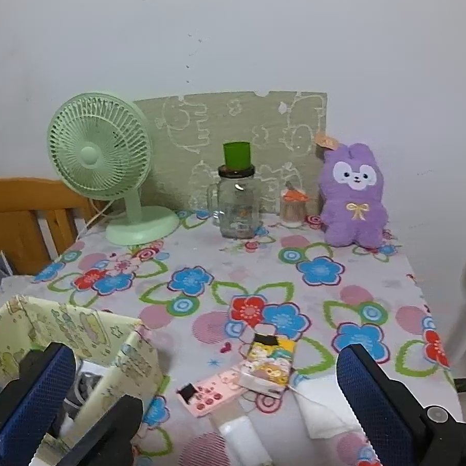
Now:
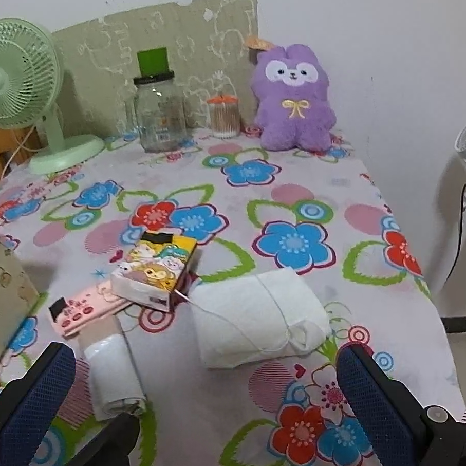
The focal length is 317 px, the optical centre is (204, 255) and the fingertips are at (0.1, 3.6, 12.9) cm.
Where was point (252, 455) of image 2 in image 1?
out of view
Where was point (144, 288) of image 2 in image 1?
[266, 383]
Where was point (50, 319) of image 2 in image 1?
[182, 401]
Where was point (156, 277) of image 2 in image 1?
[274, 375]
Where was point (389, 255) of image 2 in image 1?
[427, 352]
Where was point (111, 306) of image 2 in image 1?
[235, 393]
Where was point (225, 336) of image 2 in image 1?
[326, 418]
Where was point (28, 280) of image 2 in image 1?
[158, 368]
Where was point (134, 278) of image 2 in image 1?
[259, 376]
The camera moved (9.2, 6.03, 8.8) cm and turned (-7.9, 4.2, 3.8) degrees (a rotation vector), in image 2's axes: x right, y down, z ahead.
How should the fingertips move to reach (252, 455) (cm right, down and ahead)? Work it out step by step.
Match in image 1: out of view, so can't triangulate
Depth by eye ~ 15.4 cm
Right of the camera ~ 2.7 cm
Down from the camera ~ 11.5 cm
Offset = (right, down, depth) - fingertips = (2.7, 11.5, 15.4) - (0.1, 3.6, 12.9) = (2.6, 7.9, 2.5) cm
Would the fingertips close on that exact spot? no
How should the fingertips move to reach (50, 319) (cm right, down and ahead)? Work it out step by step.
Match in image 1: (182, 401)
Lens distortion: too large to triangulate
Depth by eye ~ 24.4 cm
Right of the camera ~ -13.1 cm
Down from the camera ~ 5.4 cm
Offset = (right, down, depth) - fingertips = (-13.1, 5.4, 24.4) - (0.1, 3.6, 12.9) = (-13.2, 1.8, 11.5) cm
Would the fingertips close on that exact spot? no
